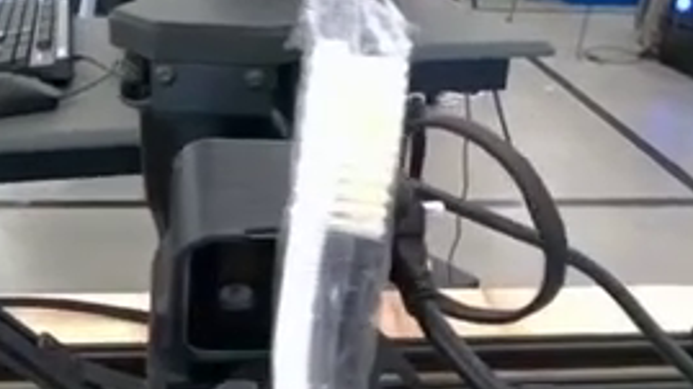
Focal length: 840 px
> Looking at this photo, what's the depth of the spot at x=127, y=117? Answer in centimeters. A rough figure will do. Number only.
94
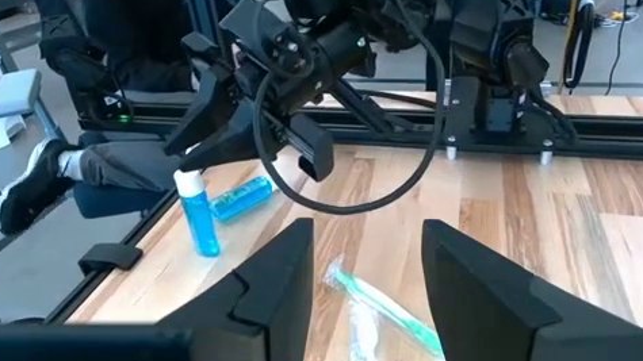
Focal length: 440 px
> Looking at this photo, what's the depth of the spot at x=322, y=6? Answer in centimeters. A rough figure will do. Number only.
36
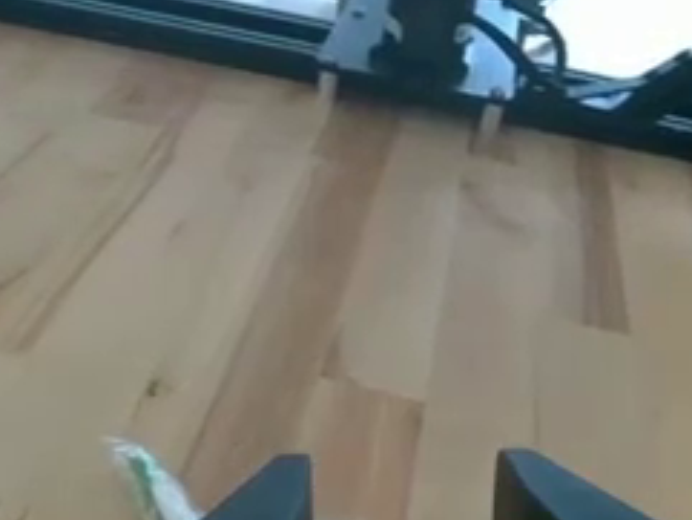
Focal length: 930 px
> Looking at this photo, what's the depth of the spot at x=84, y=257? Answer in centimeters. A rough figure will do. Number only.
41
